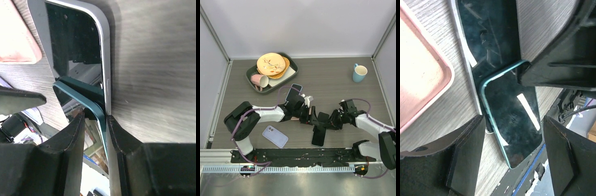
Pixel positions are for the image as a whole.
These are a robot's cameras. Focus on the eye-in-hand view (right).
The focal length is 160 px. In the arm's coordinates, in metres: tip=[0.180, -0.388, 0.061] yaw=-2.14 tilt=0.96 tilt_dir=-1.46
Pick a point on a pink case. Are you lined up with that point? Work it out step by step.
Pink case: at (411, 81)
Where the gripper would land, going straight down: (490, 109)
Gap right in the image: about -0.064 m
Gap up in the image: about 0.039 m
Image right, in the arm's axes = (cos(yaw), sin(yaw)) = (cos(-2.14), sin(-2.14)) = (-0.539, -0.842)
Image up, in the arm's axes = (-sin(yaw), cos(yaw)) = (0.842, -0.539)
Move = gap right * image right + gap up * image up = -0.064 * (-0.539, -0.842) + 0.039 * (0.842, -0.539) = (0.067, 0.033) m
Goal = tip + move = (0.180, -0.388) + (0.067, 0.033) = (0.247, -0.355) m
Length of the move = sqrt(0.067^2 + 0.033^2) = 0.075 m
Lined up (within 0.02 m)? 0.075 >= 0.02, so no
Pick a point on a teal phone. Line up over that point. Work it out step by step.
Teal phone: at (511, 118)
Where the gripper would land, going straight down: (490, 109)
Gap right in the image: about 0.031 m
Gap up in the image: about -0.022 m
Image right, in the arm's axes = (cos(yaw), sin(yaw)) = (cos(-2.14), sin(-2.14)) = (-0.539, -0.842)
Image up, in the arm's axes = (-sin(yaw), cos(yaw)) = (0.842, -0.539)
Move = gap right * image right + gap up * image up = 0.031 * (-0.539, -0.842) + (-0.022) * (0.842, -0.539) = (-0.035, -0.014) m
Goal = tip + move = (0.180, -0.388) + (-0.035, -0.014) = (0.145, -0.402) m
Length of the move = sqrt((-0.035)^2 + (-0.014)^2) = 0.038 m
Already lined up (within 0.02 m)? 0.038 >= 0.02, so no
